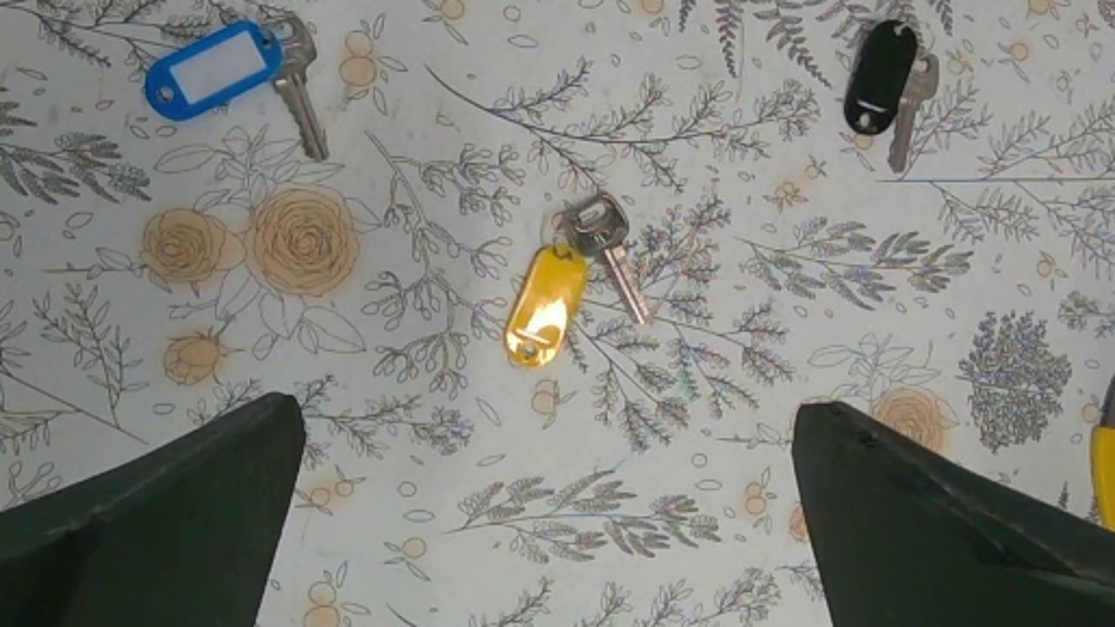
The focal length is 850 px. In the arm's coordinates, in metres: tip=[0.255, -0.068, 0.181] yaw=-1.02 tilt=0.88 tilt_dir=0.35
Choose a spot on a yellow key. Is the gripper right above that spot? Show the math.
Yellow key: at (552, 289)
Spot straight below the gripper: (440, 352)
Error right in the image: about 0.042 m
Error up in the image: about 0.025 m
Image right, in the arm's axes = (cos(yaw), sin(yaw)) = (cos(-1.02), sin(-1.02)) = (0.523, -0.852)
Image up, in the arm's axes = (-sin(yaw), cos(yaw)) = (0.852, 0.523)
Move = error right * image right + error up * image up = 0.042 * (0.523, -0.852) + 0.025 * (0.852, 0.523) = (0.043, -0.023) m
Target = tip + move = (0.255, -0.068) + (0.043, -0.023) = (0.298, -0.091) m
Distance to move = sqrt(0.043^2 + (-0.023)^2) = 0.049 m
Lined up (within 0.02 m)? 0.049 >= 0.02, so no
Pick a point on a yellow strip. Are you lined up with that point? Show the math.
Yellow strip: at (1111, 471)
Spot straight below the gripper: (440, 352)
Error right in the image: about 0.308 m
Error up in the image: about -0.059 m
Image right, in the arm's axes = (cos(yaw), sin(yaw)) = (cos(-1.02), sin(-1.02)) = (0.523, -0.852)
Image up, in the arm's axes = (-sin(yaw), cos(yaw)) = (0.852, 0.523)
Move = error right * image right + error up * image up = 0.308 * (0.523, -0.852) + (-0.059) * (0.852, 0.523) = (0.111, -0.293) m
Target = tip + move = (0.255, -0.068) + (0.111, -0.293) = (0.366, -0.361) m
Distance to move = sqrt(0.111^2 + (-0.293)^2) = 0.313 m
Lined up (within 0.02 m)? 0.313 >= 0.02, so no
